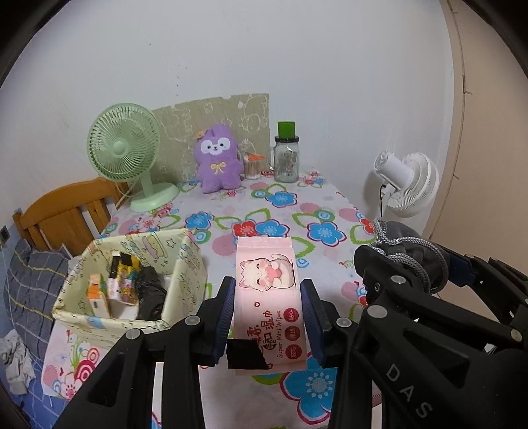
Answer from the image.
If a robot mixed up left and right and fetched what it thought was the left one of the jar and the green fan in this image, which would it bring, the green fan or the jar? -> the jar
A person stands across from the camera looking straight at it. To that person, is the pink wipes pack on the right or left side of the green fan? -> left
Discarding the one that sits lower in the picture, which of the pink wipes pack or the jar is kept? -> the jar
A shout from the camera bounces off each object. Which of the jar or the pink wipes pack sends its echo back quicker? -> the pink wipes pack
